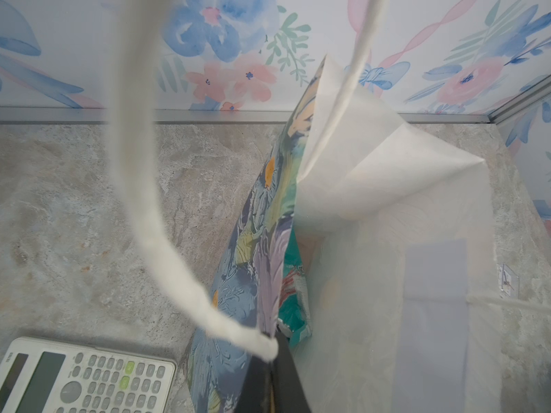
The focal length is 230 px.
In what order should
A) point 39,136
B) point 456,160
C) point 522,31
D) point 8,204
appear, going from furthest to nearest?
point 522,31 → point 39,136 → point 8,204 → point 456,160

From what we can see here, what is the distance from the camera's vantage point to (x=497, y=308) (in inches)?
4.42

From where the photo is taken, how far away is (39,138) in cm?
31.6

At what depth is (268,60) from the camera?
1.195 ft

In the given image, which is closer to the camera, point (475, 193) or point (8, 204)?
point (475, 193)

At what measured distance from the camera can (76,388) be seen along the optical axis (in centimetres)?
24.0

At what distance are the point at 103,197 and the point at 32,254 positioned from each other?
0.096m

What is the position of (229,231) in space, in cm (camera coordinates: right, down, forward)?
(-7.0, 3.6, 35.1)

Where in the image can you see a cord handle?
(149, 214)

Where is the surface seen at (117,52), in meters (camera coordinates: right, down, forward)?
(-0.203, -0.184, 0.300)

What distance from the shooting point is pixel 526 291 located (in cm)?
49.3

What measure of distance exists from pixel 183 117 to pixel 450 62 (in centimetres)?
51.5

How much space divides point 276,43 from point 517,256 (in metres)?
0.654

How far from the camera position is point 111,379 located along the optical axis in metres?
0.248

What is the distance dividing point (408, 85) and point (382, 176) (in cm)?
46.3

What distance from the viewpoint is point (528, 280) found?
1.654 feet

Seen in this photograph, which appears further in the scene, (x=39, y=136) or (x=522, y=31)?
(x=522, y=31)

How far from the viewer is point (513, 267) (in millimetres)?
504
